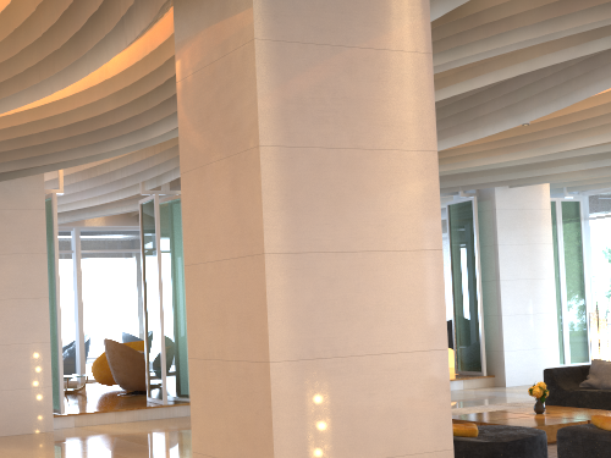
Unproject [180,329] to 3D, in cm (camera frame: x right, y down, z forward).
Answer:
(-194, 155, 1675)

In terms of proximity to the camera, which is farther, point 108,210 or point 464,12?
point 108,210

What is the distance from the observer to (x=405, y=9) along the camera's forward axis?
6838 mm

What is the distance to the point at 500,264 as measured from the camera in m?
19.0

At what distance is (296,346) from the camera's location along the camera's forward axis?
627 cm

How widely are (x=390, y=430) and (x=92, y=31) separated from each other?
3.80 m

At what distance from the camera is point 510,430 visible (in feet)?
32.6

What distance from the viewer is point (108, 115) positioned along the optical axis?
472 inches

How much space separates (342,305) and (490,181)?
12.0 metres

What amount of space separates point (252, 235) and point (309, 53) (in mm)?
1141

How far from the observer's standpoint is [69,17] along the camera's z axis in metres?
8.22

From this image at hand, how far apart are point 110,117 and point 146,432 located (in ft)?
15.1

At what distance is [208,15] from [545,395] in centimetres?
702

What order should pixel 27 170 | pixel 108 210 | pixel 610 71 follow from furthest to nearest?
pixel 108 210, pixel 27 170, pixel 610 71

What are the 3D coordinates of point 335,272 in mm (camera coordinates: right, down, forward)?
(178, 262, 6437)

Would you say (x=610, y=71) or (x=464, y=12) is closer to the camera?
(x=464, y=12)

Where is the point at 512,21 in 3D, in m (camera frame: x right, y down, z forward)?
(1.57, -1.57, 8.24)

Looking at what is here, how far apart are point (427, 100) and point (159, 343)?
10378 mm

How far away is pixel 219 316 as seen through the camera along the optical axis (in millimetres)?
6811

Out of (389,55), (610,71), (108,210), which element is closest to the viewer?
(389,55)

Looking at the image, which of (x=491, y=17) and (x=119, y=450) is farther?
(x=119, y=450)

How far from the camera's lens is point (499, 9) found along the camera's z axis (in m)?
8.25

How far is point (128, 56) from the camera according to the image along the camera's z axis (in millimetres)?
10333
